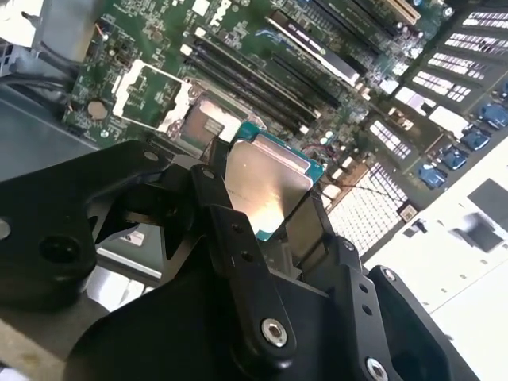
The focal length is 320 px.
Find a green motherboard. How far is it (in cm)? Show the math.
Position in the image: (161, 55)
Opposite edges: (78, 78), (397, 78)
Span in pixels = 397 - 78 = 319 px
Actual span: about 33.5 cm
Depth = focal length * actual span / span in pixels = 320 * 33.5 / 319 = 33.6 cm
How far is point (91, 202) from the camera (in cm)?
7.8
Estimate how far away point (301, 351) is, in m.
0.07
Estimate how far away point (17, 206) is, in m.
0.07
